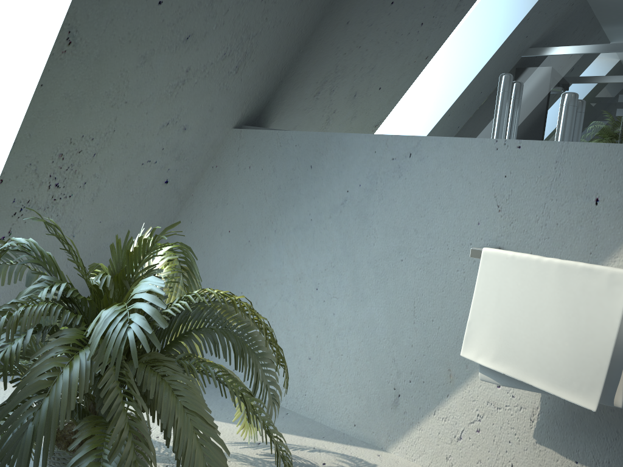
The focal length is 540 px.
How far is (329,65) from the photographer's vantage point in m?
2.37

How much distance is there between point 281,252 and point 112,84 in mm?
966

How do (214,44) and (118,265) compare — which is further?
(214,44)

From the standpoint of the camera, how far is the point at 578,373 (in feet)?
4.96

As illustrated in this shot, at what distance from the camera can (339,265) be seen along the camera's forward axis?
2223 millimetres

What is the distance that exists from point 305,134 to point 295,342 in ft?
2.96

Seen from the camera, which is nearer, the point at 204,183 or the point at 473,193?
the point at 473,193

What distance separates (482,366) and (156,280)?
3.53 ft

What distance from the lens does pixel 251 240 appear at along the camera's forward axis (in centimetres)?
251

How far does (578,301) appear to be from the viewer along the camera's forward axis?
1.51 meters

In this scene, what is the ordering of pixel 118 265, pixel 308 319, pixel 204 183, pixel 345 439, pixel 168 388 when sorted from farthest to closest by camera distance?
pixel 204 183, pixel 308 319, pixel 345 439, pixel 118 265, pixel 168 388

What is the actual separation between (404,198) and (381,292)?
38 centimetres

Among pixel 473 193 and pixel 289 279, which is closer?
pixel 473 193

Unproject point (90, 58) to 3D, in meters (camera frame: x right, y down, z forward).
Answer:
(-0.76, -0.60, 1.84)

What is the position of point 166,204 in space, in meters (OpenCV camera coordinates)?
(-0.72, -0.15, 2.68)

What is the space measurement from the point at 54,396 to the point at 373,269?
4.25 ft

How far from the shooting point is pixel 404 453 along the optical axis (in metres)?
2.07

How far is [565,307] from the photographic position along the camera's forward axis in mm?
1527

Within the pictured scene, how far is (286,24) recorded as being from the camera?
228cm

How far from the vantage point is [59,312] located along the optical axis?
4.06ft

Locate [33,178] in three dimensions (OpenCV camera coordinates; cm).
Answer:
(-107, -21, 207)

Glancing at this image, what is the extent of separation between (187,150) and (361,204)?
34.6 inches

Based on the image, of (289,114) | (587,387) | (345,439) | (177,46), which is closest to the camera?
(587,387)
